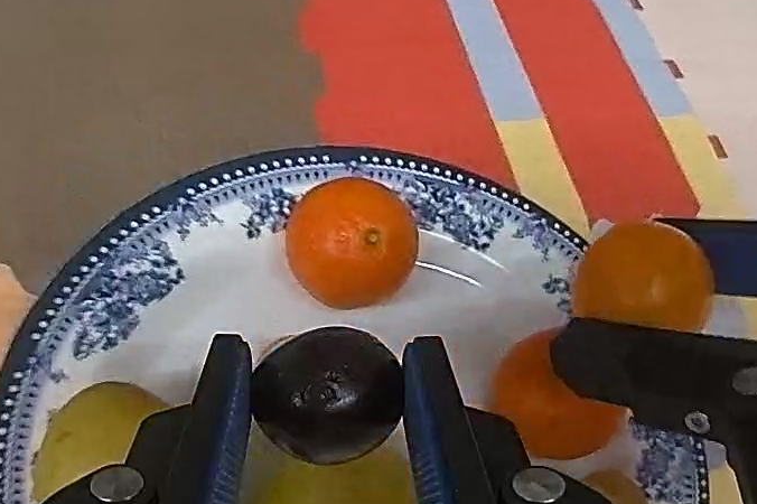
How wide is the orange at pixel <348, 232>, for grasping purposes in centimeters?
Approx. 3.9 cm.
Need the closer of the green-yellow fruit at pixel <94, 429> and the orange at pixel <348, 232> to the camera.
The green-yellow fruit.
